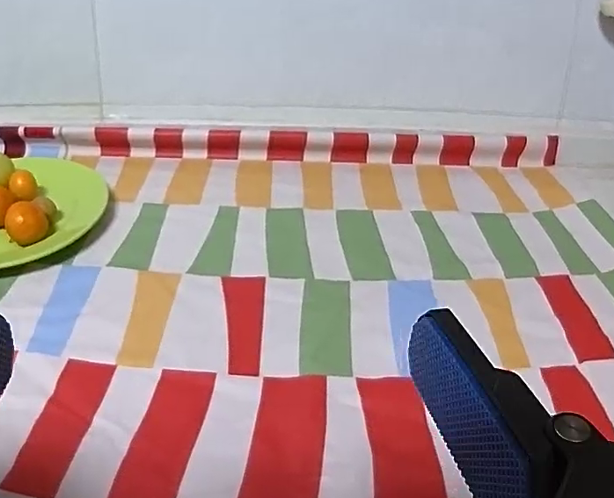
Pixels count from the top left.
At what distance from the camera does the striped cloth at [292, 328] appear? It's about 15.9 inches away.
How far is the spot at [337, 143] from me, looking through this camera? Maybe 24.7 inches.
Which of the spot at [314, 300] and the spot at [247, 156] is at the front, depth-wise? Going with the spot at [314, 300].
